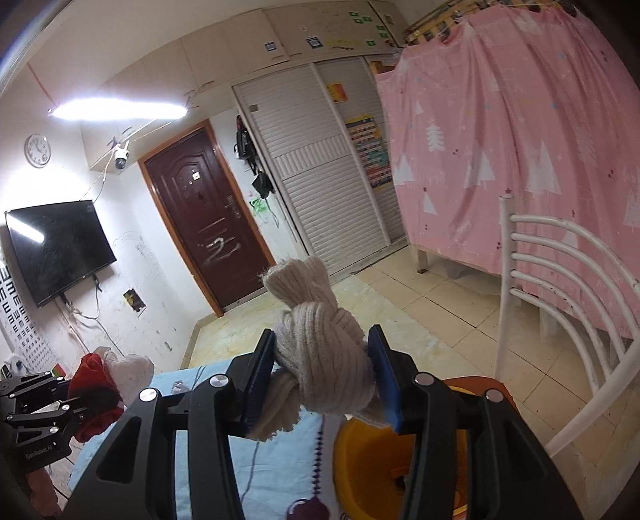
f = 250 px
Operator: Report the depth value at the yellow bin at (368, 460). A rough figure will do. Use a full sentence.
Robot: The scene depth at the yellow bin at (368, 460) is 0.3 m.
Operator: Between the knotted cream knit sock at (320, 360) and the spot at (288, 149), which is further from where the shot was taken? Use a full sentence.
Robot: Comparing the spot at (288, 149) with the knotted cream knit sock at (320, 360), the object at greater depth is the spot at (288, 149).
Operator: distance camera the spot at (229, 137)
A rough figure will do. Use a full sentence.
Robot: Along the camera's viewing axis, the spot at (229, 137) is 2.1 m out.
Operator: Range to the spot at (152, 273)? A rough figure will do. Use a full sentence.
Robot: The spot at (152, 273) has a depth from the camera of 2.1 m.
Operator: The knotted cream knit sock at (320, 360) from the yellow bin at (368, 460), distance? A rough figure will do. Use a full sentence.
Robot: The estimated distance from the yellow bin at (368, 460) to the knotted cream knit sock at (320, 360) is 0.4 m.
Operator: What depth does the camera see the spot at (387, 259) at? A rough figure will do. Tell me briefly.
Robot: The spot at (387, 259) is at a depth of 2.2 m.
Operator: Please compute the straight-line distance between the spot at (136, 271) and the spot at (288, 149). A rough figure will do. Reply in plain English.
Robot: Straight-line distance, the spot at (136, 271) to the spot at (288, 149): 1.7 m.
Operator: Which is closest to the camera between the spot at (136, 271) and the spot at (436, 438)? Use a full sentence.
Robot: In the depth comparison of the spot at (136, 271) and the spot at (436, 438), the closer one is the spot at (436, 438).
